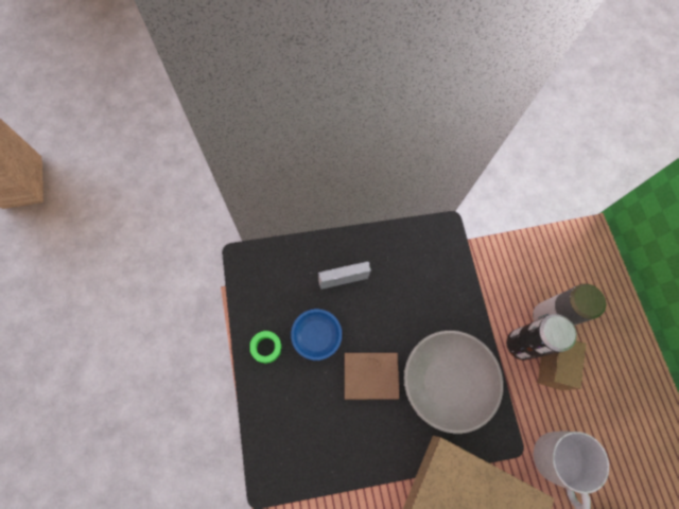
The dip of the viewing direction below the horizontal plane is 72°.
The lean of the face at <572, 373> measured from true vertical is 90°.
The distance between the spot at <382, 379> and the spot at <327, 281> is 179 millimetres.
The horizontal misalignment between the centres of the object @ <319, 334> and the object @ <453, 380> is 225 millimetres.
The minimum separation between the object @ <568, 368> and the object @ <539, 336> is 10 millimetres.
